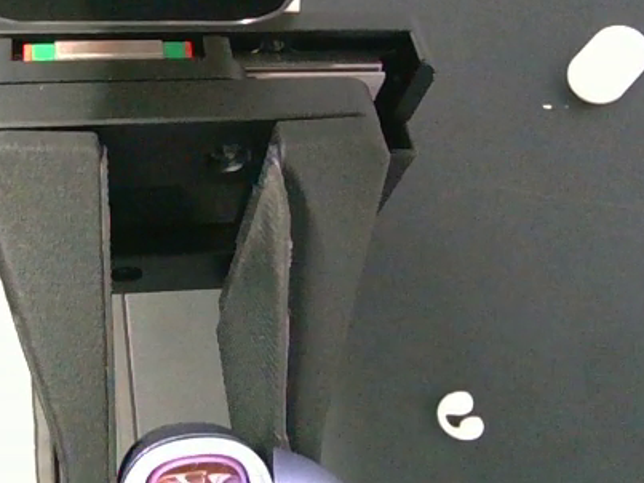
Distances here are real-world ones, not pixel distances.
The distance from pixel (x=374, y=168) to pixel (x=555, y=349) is 374 mm.
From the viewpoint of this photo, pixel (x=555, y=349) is 469 mm away.
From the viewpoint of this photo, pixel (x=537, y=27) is 541 mm away.
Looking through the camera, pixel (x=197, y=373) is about 413 mm away.
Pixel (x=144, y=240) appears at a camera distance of 151 mm.
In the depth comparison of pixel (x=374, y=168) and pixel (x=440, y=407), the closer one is pixel (x=374, y=168).
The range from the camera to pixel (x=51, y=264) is 109 mm.
